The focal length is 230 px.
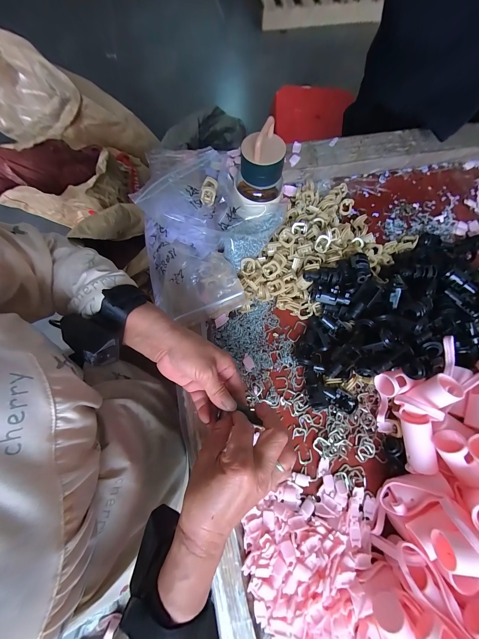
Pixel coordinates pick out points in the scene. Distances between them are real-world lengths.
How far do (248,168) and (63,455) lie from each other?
14.63 inches

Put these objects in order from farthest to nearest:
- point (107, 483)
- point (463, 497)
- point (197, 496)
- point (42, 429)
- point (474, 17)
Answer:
point (474, 17), point (463, 497), point (107, 483), point (197, 496), point (42, 429)

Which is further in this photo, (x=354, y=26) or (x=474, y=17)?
(x=354, y=26)

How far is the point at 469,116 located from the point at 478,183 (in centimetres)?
14.4

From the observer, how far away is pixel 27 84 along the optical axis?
806 mm

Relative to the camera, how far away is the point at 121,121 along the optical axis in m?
0.810

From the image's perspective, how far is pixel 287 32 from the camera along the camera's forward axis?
5.236 ft

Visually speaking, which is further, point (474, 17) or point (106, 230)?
point (106, 230)

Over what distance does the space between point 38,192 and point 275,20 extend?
2070 millimetres

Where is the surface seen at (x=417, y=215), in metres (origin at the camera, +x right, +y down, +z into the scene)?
(0.330, -0.193, 0.419)

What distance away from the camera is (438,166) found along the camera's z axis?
447 mm

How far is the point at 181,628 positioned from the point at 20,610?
111mm

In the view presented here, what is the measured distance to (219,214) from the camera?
35.6 cm

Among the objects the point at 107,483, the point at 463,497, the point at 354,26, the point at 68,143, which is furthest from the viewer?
the point at 354,26

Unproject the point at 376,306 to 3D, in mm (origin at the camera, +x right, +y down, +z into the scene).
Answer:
(194, -18, 317)

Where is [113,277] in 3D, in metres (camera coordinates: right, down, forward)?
(-0.142, -0.047, 0.254)

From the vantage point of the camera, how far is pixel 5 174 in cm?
69.7

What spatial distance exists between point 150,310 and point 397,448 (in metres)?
0.361

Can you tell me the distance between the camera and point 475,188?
435 millimetres

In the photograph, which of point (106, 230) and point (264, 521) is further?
point (106, 230)

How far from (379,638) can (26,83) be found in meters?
1.600

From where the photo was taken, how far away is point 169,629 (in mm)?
163

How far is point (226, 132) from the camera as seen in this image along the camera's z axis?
2.843ft
